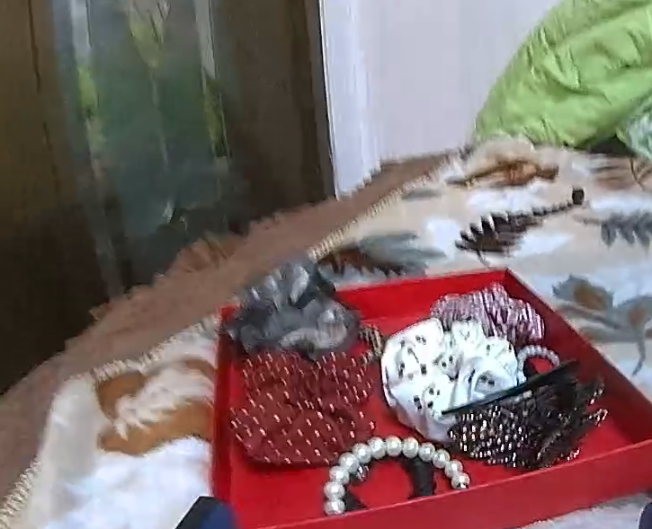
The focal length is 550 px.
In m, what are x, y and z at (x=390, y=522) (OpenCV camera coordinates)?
(0.025, 0.111, 0.219)

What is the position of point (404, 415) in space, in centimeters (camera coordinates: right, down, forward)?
(4.4, 8.6, 30.6)

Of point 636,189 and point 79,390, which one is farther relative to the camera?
point 636,189

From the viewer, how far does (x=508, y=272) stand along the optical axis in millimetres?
437

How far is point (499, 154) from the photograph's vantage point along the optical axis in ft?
2.501

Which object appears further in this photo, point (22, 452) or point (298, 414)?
point (22, 452)

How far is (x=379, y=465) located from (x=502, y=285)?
22.3 centimetres

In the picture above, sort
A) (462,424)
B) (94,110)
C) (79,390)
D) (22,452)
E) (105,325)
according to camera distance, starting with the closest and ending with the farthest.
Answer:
(462,424) → (22,452) → (79,390) → (105,325) → (94,110)

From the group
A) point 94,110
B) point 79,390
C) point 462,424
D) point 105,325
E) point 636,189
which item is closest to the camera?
point 462,424

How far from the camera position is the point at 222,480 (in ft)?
0.873

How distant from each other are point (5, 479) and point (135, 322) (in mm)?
209

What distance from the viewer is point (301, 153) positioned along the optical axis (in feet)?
3.884

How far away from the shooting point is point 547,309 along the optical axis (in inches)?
14.73

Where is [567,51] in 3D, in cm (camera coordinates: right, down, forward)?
(34.1, -33.4, 73.3)

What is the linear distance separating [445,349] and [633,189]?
1.550ft

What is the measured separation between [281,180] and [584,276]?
765 millimetres

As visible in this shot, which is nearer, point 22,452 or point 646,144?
point 22,452

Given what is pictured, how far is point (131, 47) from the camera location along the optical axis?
816mm

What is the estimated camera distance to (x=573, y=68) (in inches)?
28.26

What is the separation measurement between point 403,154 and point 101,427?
0.997 metres

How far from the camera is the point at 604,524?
0.221 metres

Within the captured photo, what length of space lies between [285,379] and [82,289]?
0.608 m

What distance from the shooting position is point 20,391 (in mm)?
401
